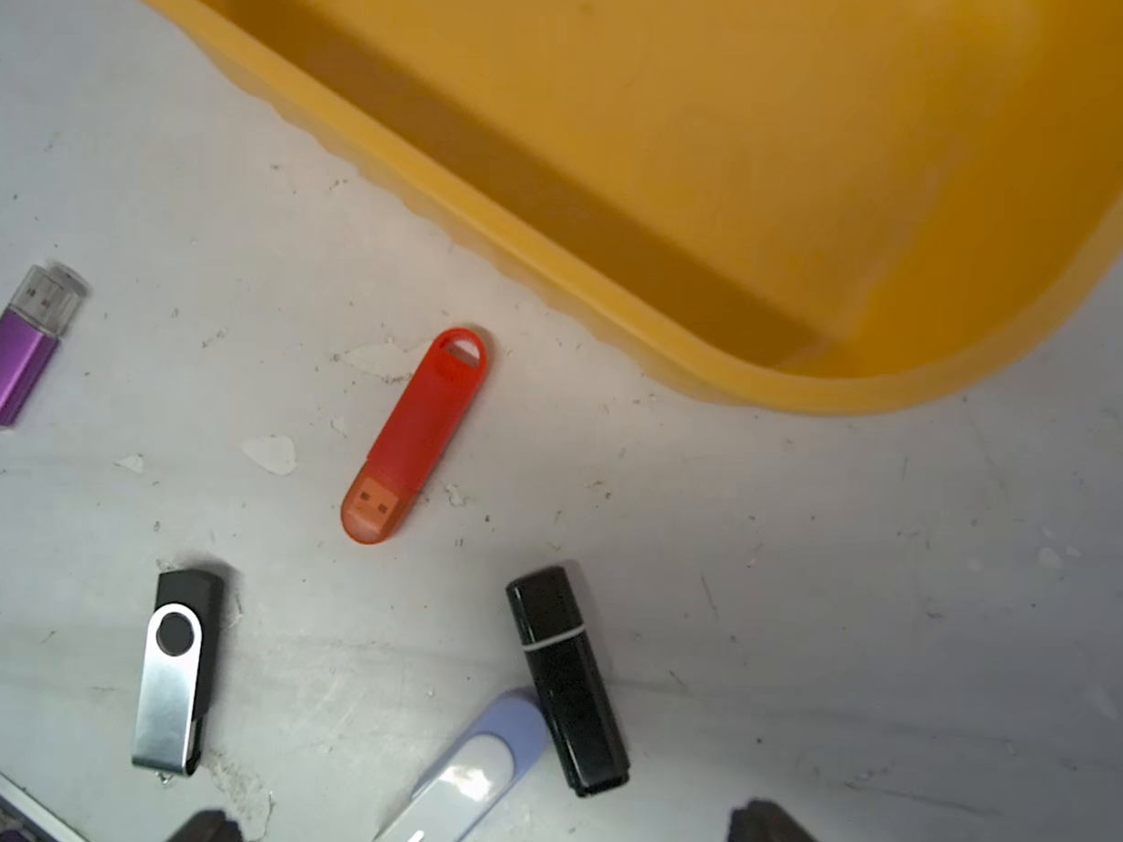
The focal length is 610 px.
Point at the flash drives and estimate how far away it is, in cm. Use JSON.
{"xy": [419, 431], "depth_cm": 17.4}
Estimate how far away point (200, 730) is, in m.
0.18
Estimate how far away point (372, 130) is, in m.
0.12
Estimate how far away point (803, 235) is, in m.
0.17
